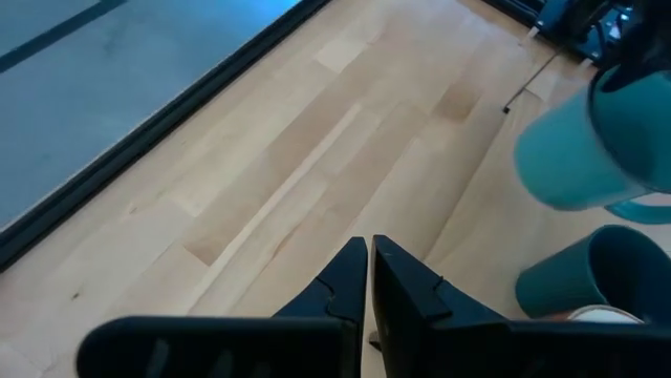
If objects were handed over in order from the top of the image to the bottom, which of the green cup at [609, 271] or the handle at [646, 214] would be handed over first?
the handle
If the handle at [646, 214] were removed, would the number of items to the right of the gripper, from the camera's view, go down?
yes
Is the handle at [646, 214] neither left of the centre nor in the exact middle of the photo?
yes
